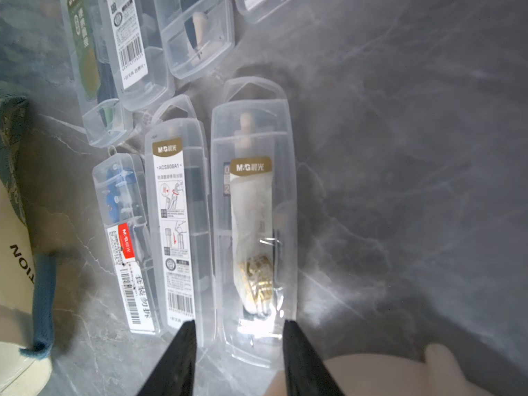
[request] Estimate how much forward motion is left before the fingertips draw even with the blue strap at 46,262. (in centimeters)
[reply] 13.9
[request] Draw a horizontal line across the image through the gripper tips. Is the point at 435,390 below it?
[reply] yes
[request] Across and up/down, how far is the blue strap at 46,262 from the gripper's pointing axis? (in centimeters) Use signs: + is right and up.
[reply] -20.8, -8.4
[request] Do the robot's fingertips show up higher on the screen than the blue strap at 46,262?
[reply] no
